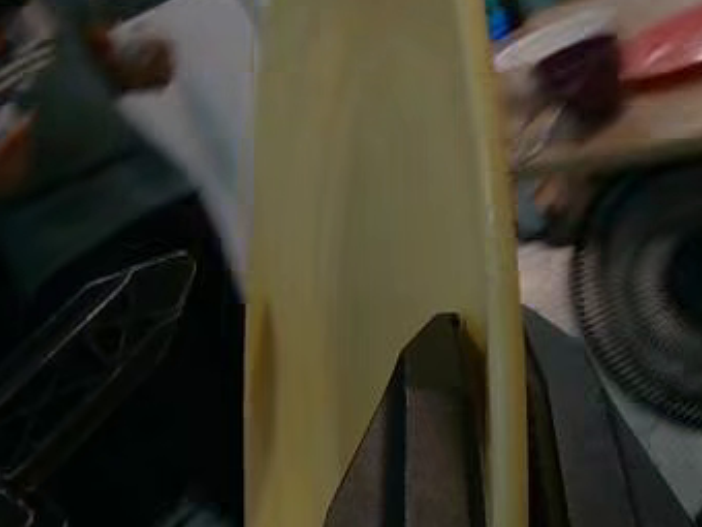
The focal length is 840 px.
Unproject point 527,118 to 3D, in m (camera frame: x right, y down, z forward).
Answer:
(0.173, -0.143, 0.810)

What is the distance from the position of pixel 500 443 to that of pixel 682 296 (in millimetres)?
862

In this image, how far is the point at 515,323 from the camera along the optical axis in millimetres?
70

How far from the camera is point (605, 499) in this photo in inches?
2.81

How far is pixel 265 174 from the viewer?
209mm

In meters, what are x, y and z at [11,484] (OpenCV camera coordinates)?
(-0.090, 0.058, 0.230)

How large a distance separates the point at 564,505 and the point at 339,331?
0.10 metres

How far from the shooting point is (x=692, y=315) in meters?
0.86

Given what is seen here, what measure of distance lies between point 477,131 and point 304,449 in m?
0.13

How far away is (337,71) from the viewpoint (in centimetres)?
16.3

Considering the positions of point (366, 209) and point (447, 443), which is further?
point (366, 209)

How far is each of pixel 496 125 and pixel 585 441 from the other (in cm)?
3.0

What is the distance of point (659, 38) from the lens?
2.658 feet

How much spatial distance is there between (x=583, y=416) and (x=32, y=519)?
19.4 centimetres

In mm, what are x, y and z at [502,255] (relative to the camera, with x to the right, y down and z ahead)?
(13, -1, 71)

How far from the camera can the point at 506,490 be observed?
0.221ft

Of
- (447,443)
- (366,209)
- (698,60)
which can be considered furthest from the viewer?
(698,60)

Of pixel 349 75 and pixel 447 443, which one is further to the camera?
pixel 349 75

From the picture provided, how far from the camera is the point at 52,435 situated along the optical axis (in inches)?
9.36

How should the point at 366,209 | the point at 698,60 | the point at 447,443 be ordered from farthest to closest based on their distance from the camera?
the point at 698,60 → the point at 366,209 → the point at 447,443

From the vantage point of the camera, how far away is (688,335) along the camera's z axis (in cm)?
86.3

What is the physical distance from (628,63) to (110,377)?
688 millimetres
